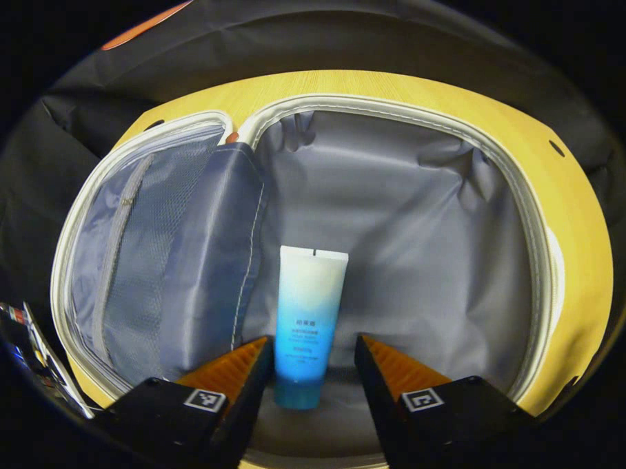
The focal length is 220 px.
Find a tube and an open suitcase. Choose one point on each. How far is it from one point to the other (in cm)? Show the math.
Tube: at (306, 323), depth ≈ 10.8 cm
Open suitcase: at (402, 120), depth ≈ 12.7 cm
Difference across the image ≈ 16.8 cm
Depth difference = 12.7 - 10.8 = 1.9 cm
Distance = sqrt(difference across the image^2 + depth difference^2) = sqrt(16.8^2 + 1.9^2) = 16.9 cm
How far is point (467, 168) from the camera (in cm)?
14.1
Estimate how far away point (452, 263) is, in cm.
14.0
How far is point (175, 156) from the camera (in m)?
0.140
